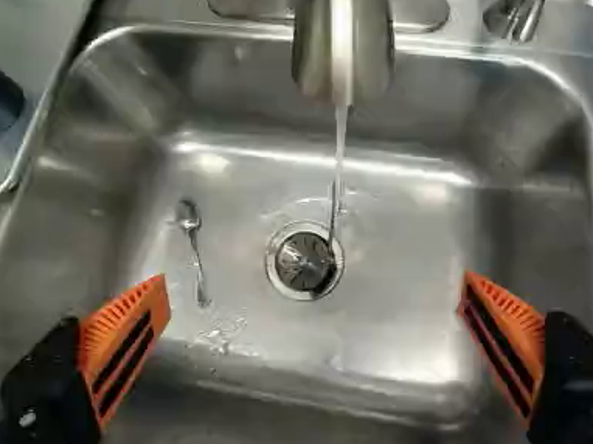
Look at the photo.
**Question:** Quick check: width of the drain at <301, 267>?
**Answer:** 11.0 cm.

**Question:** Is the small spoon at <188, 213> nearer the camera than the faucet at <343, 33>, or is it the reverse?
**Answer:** The faucet.

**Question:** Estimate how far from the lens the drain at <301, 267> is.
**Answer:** 53.4 cm.

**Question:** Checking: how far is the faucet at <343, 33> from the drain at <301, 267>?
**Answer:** 41.0 cm.

